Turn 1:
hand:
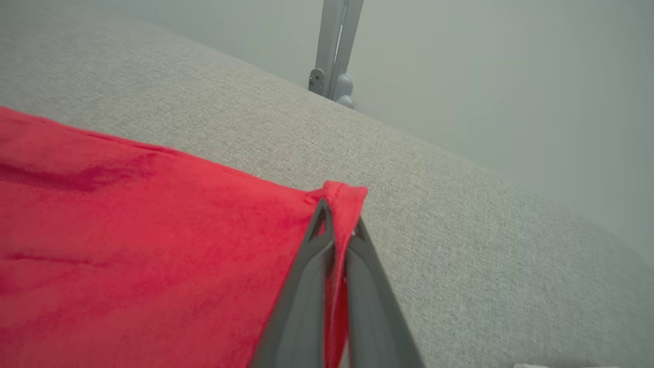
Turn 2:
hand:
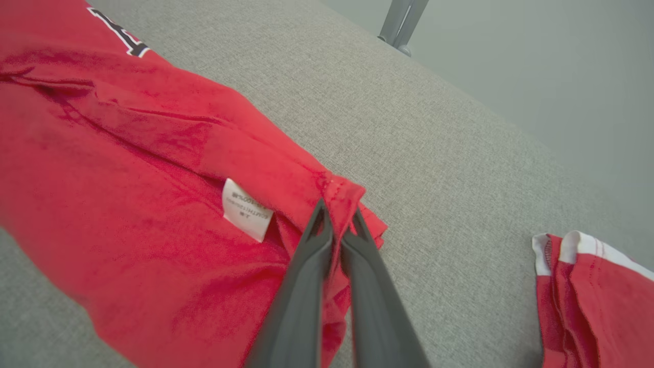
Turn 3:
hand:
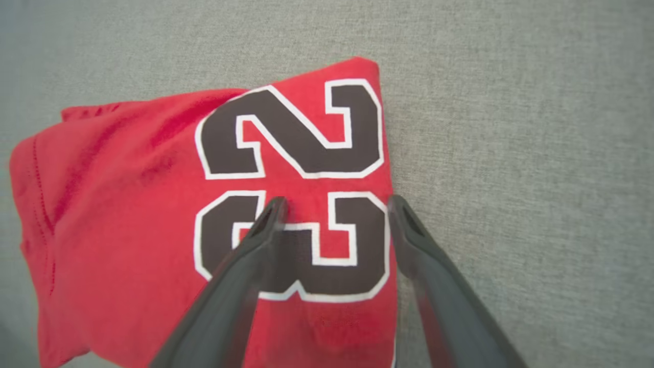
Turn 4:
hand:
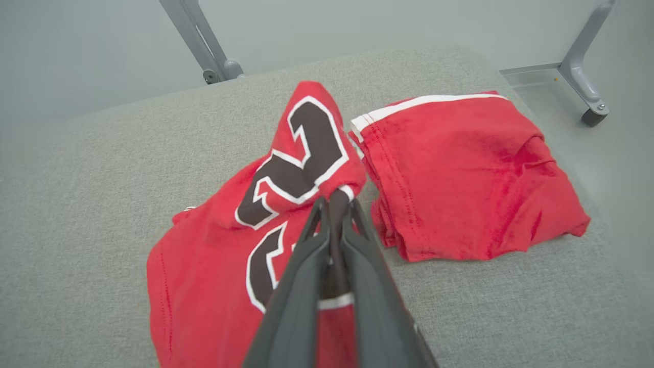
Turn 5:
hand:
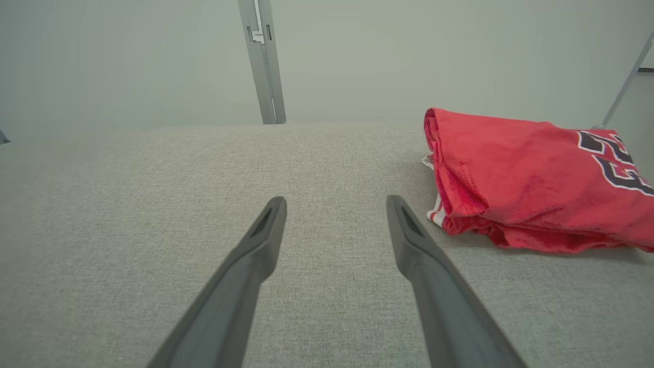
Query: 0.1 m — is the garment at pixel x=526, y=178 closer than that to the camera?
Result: no
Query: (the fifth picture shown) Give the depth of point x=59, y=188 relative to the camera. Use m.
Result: 0.309 m
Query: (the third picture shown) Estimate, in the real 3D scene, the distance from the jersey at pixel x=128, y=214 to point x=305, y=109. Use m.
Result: 0.102 m
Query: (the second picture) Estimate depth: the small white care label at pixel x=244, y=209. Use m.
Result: 0.130 m
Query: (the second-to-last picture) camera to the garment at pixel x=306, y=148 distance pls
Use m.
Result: 0.105 m
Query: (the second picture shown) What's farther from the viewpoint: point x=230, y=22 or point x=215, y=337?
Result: point x=230, y=22
